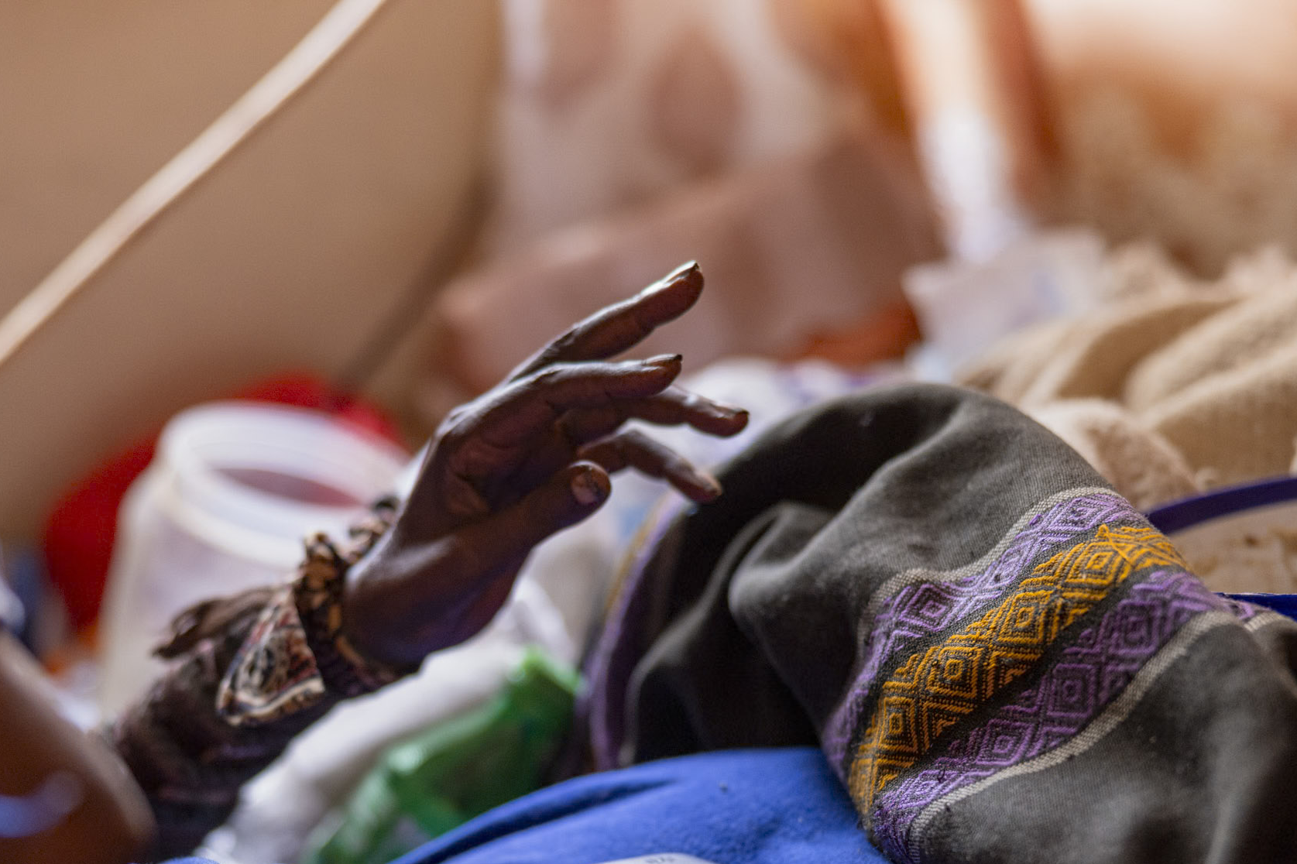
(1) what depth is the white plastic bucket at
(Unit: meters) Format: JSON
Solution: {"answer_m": 1.19}
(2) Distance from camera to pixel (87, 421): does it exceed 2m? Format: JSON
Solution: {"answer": false}
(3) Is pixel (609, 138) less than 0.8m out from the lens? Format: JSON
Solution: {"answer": false}
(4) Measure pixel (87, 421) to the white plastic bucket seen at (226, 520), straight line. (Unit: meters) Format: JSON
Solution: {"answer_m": 0.28}
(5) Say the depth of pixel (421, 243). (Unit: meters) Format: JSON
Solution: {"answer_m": 1.53}
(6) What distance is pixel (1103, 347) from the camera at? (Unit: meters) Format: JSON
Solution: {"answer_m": 0.97}
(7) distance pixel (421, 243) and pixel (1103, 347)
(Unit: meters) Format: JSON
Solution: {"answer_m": 0.70}
